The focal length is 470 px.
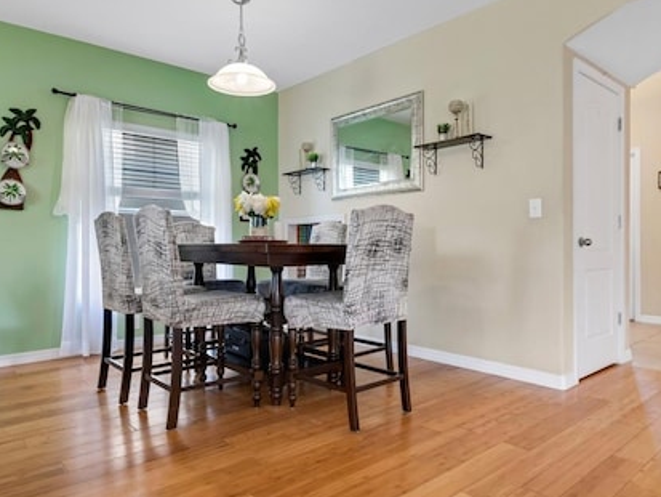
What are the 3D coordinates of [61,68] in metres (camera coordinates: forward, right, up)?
(3.84, -2.20, 1.48)

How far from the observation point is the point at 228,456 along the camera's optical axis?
2.00 meters

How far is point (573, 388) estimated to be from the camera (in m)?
2.84

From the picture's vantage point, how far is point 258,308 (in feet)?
8.39

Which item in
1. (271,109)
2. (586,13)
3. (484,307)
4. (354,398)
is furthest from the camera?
(271,109)

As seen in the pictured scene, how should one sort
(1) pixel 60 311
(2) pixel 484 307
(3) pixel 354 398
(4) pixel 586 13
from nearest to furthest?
(3) pixel 354 398, (4) pixel 586 13, (2) pixel 484 307, (1) pixel 60 311

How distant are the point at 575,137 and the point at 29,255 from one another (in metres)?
4.10

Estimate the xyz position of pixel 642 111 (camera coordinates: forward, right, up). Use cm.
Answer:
(512, 354, 155)

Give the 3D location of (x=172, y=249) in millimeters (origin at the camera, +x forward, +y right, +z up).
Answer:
(2295, -770, -1)

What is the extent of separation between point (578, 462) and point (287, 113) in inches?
167

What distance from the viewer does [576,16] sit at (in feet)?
8.97

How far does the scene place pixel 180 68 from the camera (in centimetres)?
445

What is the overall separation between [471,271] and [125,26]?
10.6ft

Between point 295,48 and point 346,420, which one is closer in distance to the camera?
point 346,420

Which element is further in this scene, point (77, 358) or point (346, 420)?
point (77, 358)

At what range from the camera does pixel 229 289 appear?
3.45 meters

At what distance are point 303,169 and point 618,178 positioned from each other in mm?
2834

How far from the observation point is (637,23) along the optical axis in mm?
2732

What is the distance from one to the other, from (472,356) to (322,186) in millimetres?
2267

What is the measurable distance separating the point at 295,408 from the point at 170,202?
2.61 metres

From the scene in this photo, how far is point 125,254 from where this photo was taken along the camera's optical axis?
268cm

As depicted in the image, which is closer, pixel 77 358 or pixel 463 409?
pixel 463 409

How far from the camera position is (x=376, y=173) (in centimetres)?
410
